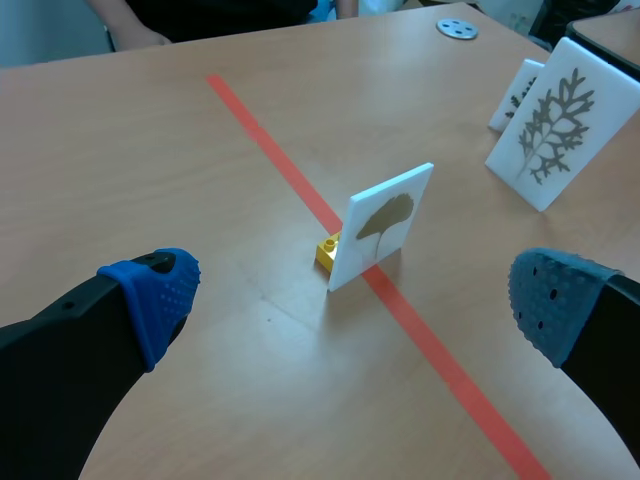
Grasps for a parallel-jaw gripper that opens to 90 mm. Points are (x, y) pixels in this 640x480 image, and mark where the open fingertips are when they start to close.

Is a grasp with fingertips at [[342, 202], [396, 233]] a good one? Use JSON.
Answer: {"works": true}

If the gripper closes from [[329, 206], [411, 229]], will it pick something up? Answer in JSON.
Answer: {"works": true}

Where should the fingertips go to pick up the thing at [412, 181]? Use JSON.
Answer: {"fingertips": [[374, 181], [428, 222]]}

